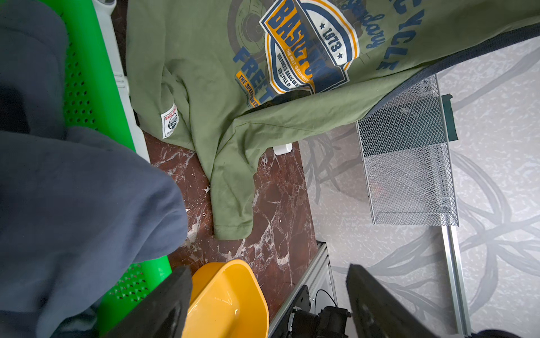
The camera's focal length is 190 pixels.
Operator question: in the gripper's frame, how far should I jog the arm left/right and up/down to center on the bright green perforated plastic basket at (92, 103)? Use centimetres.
To line the gripper up with the bright green perforated plastic basket at (92, 103) in its own frame, it should move 14 centimetres left and 6 centimetres up.

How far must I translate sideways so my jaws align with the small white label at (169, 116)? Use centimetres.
To be in line with the small white label at (169, 116), the fingertips should slide 13 centimetres left.

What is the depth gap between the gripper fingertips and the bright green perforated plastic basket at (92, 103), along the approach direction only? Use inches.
Ignoring sideways offset, the bright green perforated plastic basket at (92, 103) is ahead of the fingertips along the gripper's pointing direction by 4 inches.

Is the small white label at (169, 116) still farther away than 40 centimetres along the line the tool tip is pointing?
No.

